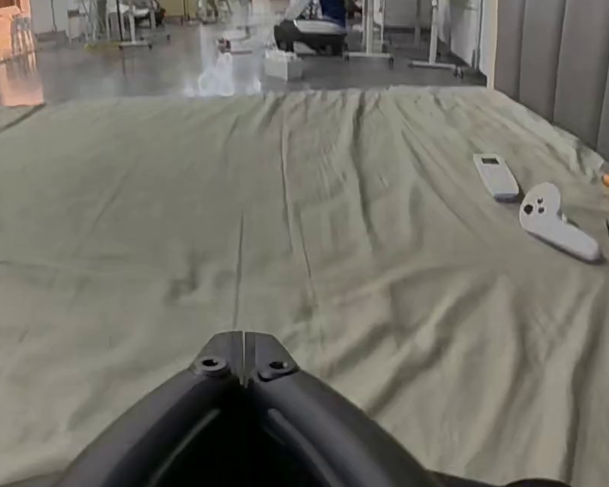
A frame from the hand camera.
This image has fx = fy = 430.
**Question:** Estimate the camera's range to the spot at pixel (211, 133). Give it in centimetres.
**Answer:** 82 centimetres

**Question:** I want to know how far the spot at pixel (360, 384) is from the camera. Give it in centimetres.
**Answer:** 35 centimetres

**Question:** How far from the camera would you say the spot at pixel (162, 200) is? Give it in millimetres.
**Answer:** 589 millimetres

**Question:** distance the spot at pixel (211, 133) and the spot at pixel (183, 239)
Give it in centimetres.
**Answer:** 37 centimetres

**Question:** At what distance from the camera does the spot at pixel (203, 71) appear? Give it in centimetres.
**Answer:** 360 centimetres

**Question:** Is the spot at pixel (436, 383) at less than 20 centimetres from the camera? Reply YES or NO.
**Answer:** NO

